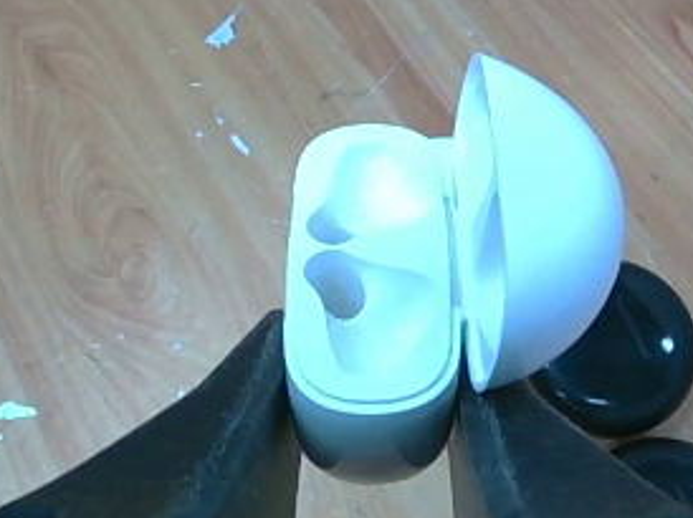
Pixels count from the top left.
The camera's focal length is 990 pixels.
The estimated width of the white charging case is 2 in.
From where the picture was taken, the white charging case is about 5 in away.
Between the white charging case @ [441, 253] and the black disc @ [625, 375], the distance is 6 in.
